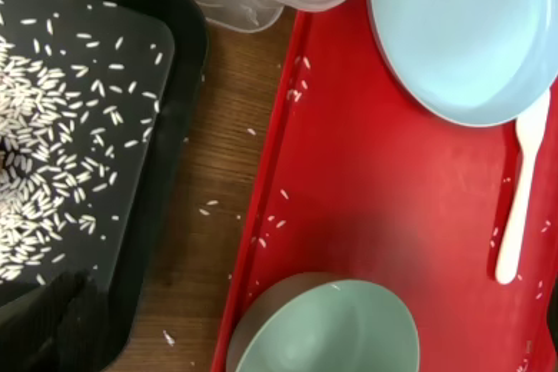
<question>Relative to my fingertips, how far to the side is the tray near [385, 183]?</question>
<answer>Right 4.0 cm</answer>
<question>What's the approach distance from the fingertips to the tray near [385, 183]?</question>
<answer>About 19.6 cm</answer>
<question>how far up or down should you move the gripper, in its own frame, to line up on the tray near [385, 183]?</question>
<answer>Down 9.9 cm</answer>
